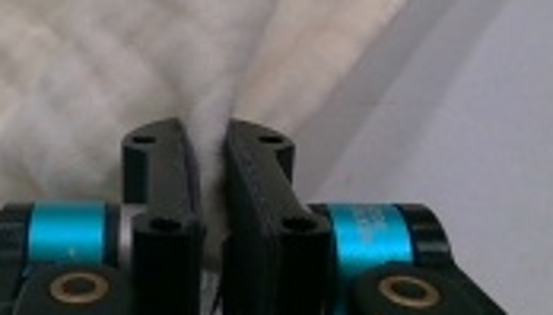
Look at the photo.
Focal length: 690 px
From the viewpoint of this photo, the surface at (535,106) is 16 centimeters away.
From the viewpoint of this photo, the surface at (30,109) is 12 centimeters away.
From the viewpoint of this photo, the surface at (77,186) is 11 centimeters away.
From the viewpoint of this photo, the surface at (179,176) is 9 centimeters away.
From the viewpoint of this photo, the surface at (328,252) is 8 centimeters away.
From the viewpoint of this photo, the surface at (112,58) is 12 centimeters away.
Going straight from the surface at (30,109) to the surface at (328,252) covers 7 centimeters.
